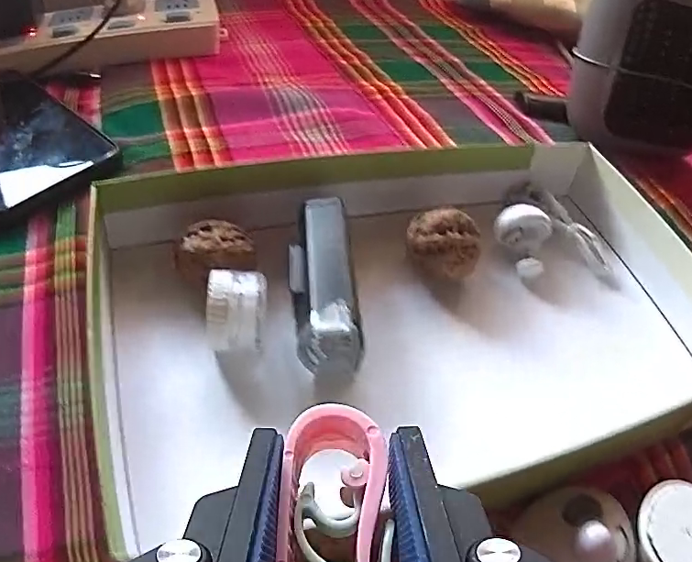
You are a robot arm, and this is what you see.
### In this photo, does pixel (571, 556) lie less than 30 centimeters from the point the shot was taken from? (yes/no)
yes

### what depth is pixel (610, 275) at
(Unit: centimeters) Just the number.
25.5

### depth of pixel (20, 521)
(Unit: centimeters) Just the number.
14.3

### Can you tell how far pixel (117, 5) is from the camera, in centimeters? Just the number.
35.9

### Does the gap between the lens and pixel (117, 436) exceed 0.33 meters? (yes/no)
no

